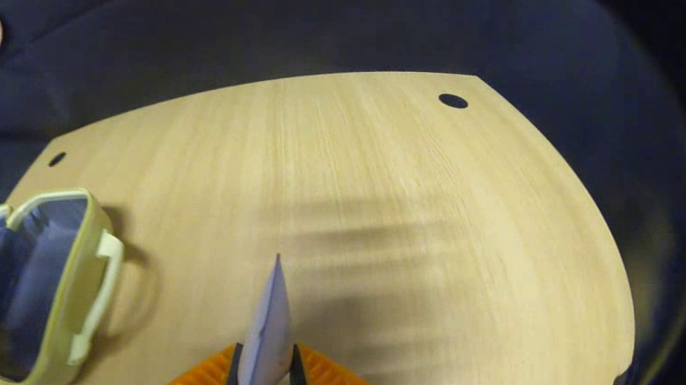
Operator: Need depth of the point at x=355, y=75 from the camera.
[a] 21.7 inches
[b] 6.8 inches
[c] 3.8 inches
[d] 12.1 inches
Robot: [a]
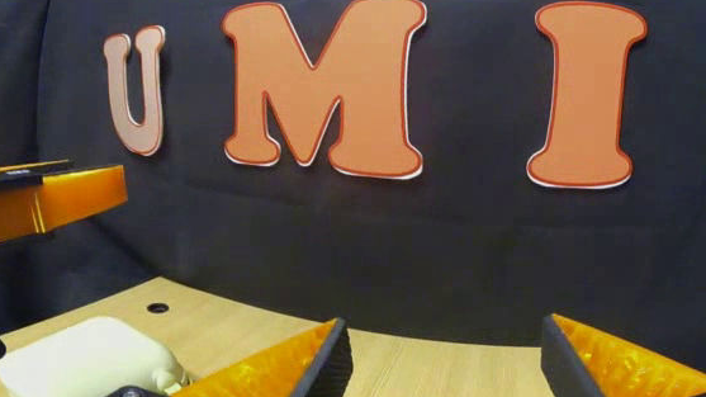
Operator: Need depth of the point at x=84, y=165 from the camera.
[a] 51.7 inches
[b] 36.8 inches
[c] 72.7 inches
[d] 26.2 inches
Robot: [b]
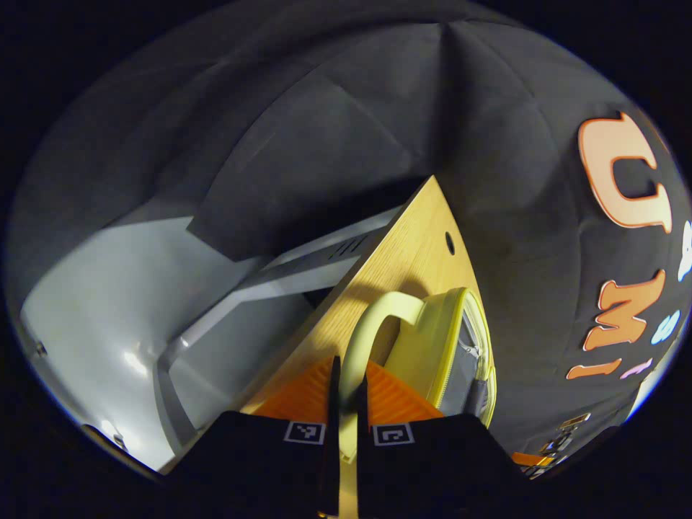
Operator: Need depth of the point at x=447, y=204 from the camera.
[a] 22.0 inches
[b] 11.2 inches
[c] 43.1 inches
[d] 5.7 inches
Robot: [a]
